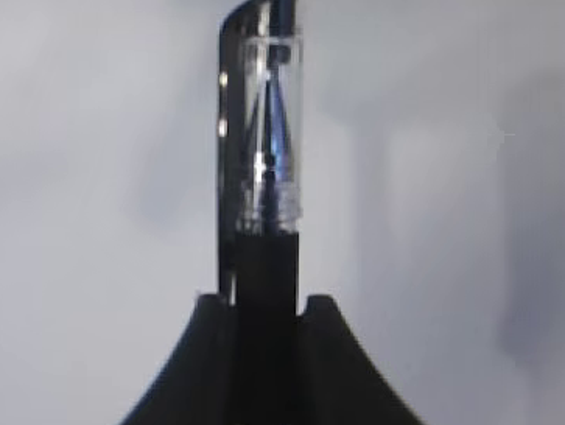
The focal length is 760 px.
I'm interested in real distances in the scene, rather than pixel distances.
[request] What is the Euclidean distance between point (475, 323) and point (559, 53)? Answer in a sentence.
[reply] The segment joining point (475, 323) and point (559, 53) has a length of 7.0cm.
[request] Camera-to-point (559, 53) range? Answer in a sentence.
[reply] From the lens, point (559, 53) is about 18.3cm away.
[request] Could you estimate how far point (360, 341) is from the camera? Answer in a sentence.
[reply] Point (360, 341) has a depth from the camera of 20.5cm.
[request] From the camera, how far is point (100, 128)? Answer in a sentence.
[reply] Point (100, 128) is at a depth of 20.1cm.
